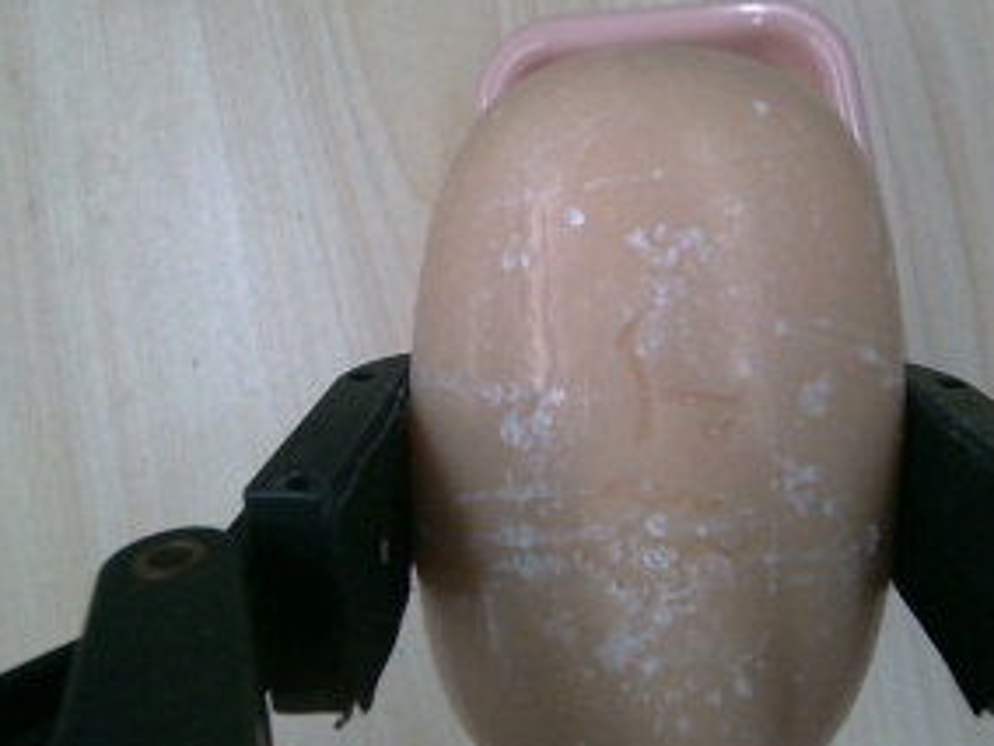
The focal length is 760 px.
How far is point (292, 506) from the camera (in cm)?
6.5
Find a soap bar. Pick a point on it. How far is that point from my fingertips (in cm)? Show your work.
Where the fingertips would meet: pixel (629, 394), depth ≈ 11.2 cm
Soap bar: pixel (656, 355), depth ≈ 7.1 cm
Ahead = object depth - fingertip depth = 7.1 - 11.2 = -4.1 cm
Right of the fingertips ≈ -0.1 cm
Down from the fingertips ≈ -0.6 cm
Straight-line distance = sqrt(ahead^2 + right^2 + down^2) = sqrt((-4.1)^2 + (-0.1)^2 + (-0.6)^2) = 4.1 cm
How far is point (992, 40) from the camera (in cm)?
20.3
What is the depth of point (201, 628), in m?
0.057
